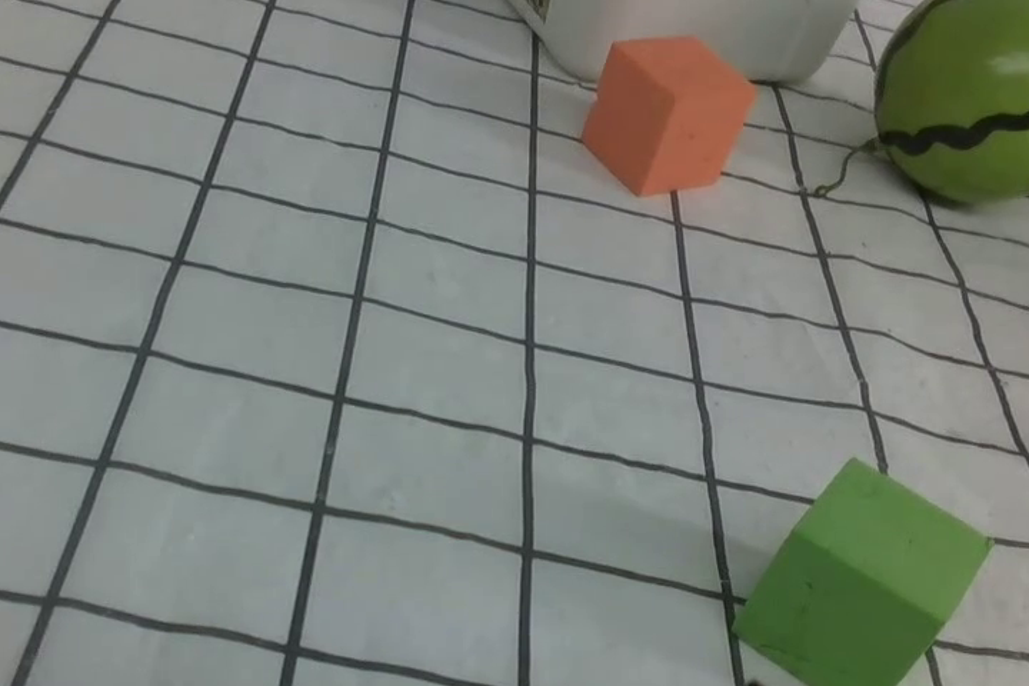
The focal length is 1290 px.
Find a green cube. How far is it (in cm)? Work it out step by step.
Location: (866, 579)
Endpoints: (801, 678), (920, 498)
Span in pixels = √((920 - 801)² + (678 - 498)²) = 216 px
Actual span ≈ 4.6 cm
Distance = focal length × actual span / span in pixels = 1290 × 4.6 / 216 = 27.5 cm
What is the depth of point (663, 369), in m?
0.35
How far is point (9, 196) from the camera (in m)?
0.33
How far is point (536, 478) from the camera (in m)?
0.31
